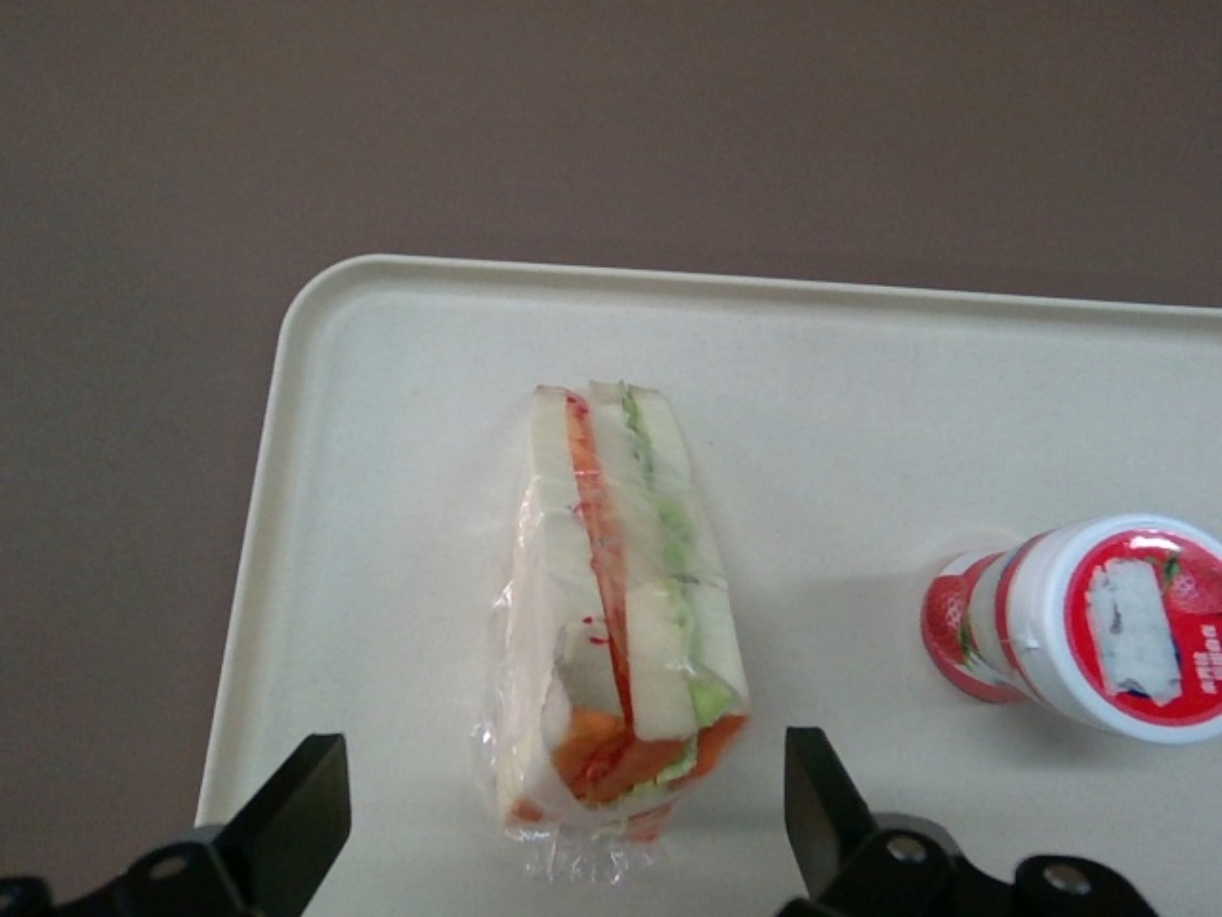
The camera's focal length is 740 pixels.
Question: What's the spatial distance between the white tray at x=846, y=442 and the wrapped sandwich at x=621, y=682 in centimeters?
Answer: Somewhere around 15.0 centimeters.

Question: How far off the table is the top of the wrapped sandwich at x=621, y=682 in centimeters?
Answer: Its top is 10.2 centimeters up.

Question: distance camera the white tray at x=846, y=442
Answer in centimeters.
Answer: The white tray at x=846, y=442 sits about 26.9 centimeters away.

